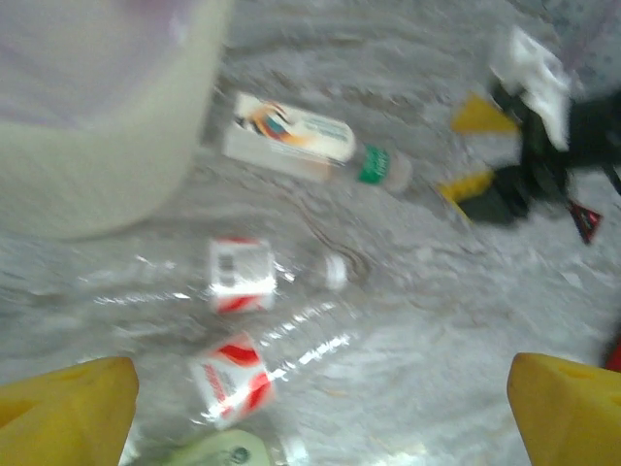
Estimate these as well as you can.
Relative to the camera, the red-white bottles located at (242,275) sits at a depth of 11.8 inches.
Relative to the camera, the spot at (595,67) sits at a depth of 28.0 inches.
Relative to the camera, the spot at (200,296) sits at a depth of 13.6 inches.
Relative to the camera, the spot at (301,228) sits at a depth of 15.7 inches.
